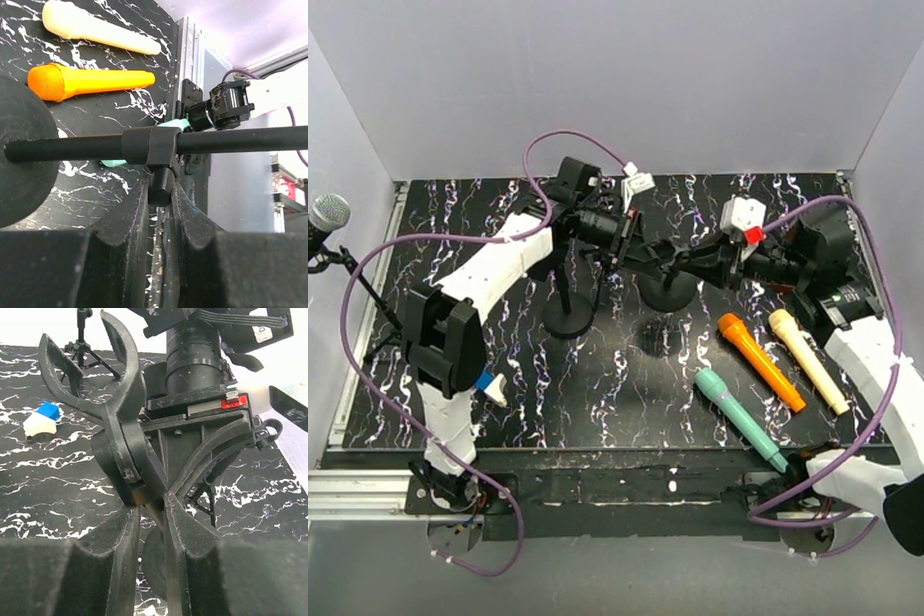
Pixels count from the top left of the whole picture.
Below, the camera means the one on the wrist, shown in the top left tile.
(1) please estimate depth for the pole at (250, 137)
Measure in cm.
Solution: Estimated at 16.2 centimeters.
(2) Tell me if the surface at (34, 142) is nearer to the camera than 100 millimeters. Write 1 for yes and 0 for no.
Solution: 0
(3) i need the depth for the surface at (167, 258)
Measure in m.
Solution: It's 0.461 meters away.
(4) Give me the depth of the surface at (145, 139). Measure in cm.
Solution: I'd estimate 16.8 centimeters.
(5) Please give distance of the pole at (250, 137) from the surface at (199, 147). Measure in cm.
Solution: Straight line: 3.4 centimeters.
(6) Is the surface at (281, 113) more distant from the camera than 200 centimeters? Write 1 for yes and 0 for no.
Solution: 0
